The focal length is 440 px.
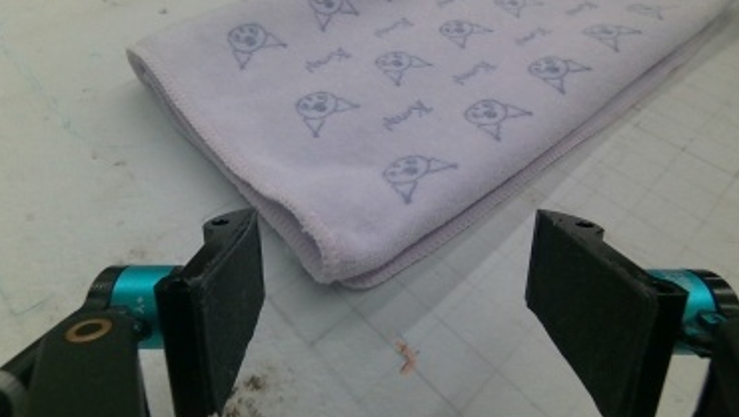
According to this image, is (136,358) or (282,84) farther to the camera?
(282,84)

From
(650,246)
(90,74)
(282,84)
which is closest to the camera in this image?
(650,246)

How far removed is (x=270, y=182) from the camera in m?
0.17

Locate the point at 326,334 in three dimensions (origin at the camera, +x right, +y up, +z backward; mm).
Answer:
(-15, -43, -147)

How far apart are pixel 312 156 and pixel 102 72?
0.15 meters

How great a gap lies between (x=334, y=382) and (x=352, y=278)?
3.7 cm

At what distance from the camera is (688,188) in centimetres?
20.0

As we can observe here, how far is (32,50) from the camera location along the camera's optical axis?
0.25 metres

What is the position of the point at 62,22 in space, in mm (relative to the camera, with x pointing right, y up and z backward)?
(-195, 118, -269)

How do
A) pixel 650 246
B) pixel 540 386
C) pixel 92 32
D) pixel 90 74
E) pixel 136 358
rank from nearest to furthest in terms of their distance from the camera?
1. pixel 136 358
2. pixel 540 386
3. pixel 650 246
4. pixel 90 74
5. pixel 92 32

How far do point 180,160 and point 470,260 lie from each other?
0.14 metres

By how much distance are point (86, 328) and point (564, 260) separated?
8.8 cm

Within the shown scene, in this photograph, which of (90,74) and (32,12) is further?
(32,12)

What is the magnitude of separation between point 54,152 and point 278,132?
0.351 feet

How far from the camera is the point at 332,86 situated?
0.21m

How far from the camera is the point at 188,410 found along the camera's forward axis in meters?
0.07

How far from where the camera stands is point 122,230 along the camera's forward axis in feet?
0.56

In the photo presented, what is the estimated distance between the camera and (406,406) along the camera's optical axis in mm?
134

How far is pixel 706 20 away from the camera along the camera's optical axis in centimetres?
27.5

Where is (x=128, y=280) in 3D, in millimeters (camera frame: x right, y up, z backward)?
(-44, -13, -77)

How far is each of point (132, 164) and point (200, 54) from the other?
0.06 m

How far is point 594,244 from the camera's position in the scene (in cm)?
8.5

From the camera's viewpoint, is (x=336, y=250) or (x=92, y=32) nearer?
(x=336, y=250)
